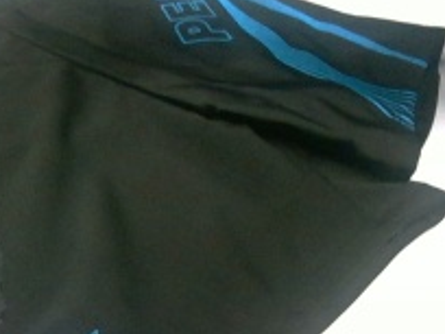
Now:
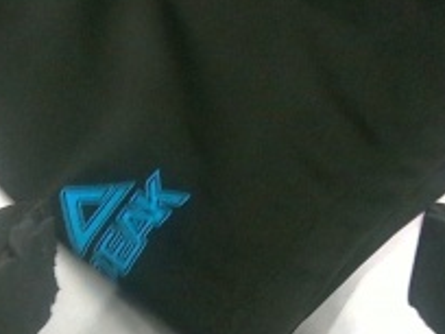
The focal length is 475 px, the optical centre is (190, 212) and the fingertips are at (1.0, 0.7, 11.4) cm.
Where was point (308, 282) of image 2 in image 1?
out of view
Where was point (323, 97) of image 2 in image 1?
[230, 258]
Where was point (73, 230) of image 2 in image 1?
out of view
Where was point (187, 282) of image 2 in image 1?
out of view
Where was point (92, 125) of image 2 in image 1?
[50, 296]
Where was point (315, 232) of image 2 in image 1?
out of view
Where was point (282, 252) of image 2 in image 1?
out of view
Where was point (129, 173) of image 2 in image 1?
[76, 333]
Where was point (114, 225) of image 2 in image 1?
out of view
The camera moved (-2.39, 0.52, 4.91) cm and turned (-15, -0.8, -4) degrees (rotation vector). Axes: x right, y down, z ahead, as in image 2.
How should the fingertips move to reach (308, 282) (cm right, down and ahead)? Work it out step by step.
In image 1: out of view, so can't triangulate
Depth by eye ≈ 12.0 cm
Right of the camera = (x − centre x) × depth ÷ focal length = (308 − 190) × 12.0 ÷ 475 = 3.0 cm
Down from the camera = (y − centre y) × depth ÷ focal length = (282 − 212) × 12.0 ÷ 475 = 1.8 cm
Offset = (right, down, depth) − fingertips = (3.0, 1.8, 12.0) − (1.0, 0.7, 11.4) = (2.0, 1.1, 0.6) cm
Between the fingers? maybe
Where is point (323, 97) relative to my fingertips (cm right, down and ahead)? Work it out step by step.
In image 1: (230, 258)
Lens distortion: small
Corrected for the turn = (230, 258) rotated by (15, 0.8, 4) degrees = (238, 136)
Shift in x = 238 − 323 = -85 px
Pixels from centre = 238 − 190 = 48 px
Depth = (focal length × move right − pixels from centre × move ahead) ÷ shift = (475 × (-2.39) − 48 × 4.91) ÷ (-85) = (-1135.25 − 235.68) ÷ (-85) = -1370.93 ÷ (-85) = 16.1 cm
Right of the camera = (x − centre x) × depth ÷ focal length = (323 − 190) × 16.1 ÷ 475 = 4.5 cm
Down from the camera = (y − centre y) × depth ÷ focal length = (97 − 212) × 16.1 ÷ 475 = -3.9 cm
Offset = (right, down, depth) − fingertips = (4.5, -3.9, 16.1) − (1.0, 0.7, 11.4) = (3.5, -4.6, 4.7) cm
Between the fingers? no
